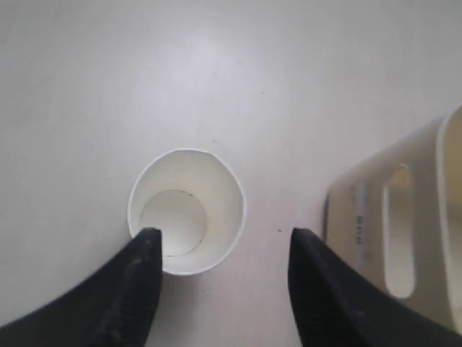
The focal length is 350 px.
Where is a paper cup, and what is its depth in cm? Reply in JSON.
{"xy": [186, 194], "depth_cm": 29.5}
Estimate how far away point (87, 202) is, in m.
0.280
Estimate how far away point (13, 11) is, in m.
0.320
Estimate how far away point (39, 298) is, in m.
0.251
